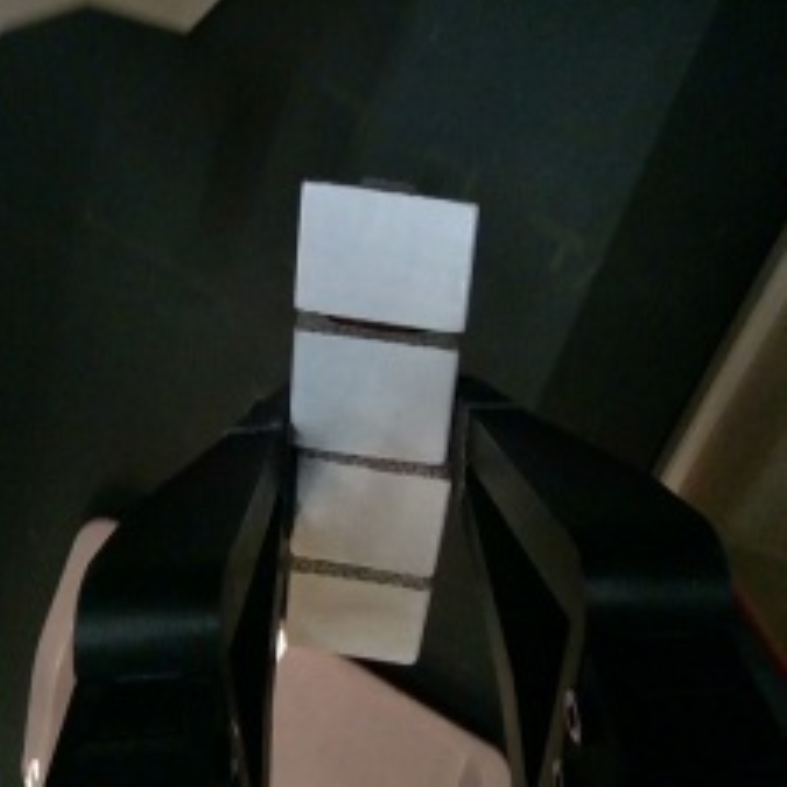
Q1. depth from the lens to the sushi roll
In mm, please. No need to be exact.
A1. about 110 millimetres

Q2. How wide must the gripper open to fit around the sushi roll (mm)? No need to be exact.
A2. about 33 millimetres

